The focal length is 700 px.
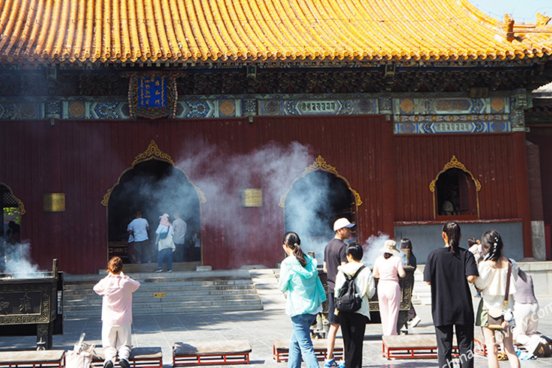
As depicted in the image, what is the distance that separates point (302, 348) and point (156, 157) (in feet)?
32.6

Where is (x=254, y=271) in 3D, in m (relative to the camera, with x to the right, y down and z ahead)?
(-0.47, 1.90, 15.14)

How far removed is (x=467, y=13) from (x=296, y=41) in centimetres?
470

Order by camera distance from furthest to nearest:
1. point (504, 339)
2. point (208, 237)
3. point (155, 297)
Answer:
point (208, 237) → point (155, 297) → point (504, 339)

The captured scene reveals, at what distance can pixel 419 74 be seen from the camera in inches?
620

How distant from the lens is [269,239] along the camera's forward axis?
15741 millimetres

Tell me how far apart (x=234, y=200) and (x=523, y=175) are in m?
6.75

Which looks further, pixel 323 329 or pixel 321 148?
pixel 321 148

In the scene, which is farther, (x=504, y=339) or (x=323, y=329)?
(x=323, y=329)

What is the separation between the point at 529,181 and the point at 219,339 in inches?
396

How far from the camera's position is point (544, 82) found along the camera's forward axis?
53.1 feet

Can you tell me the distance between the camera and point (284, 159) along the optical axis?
15861 mm

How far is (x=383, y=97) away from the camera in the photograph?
16.1 m

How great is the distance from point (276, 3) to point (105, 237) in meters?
7.21

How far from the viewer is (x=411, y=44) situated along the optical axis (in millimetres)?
15215

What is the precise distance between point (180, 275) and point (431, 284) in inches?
349

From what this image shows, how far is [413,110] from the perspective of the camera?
16.1 metres

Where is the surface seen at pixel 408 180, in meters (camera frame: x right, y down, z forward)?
(3.06, -0.09, 16.11)

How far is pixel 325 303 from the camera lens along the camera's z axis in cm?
885

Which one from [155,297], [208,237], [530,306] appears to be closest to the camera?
[530,306]

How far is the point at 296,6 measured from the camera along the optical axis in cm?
1747

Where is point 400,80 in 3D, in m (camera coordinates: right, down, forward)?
(2.83, -2.36, 15.92)
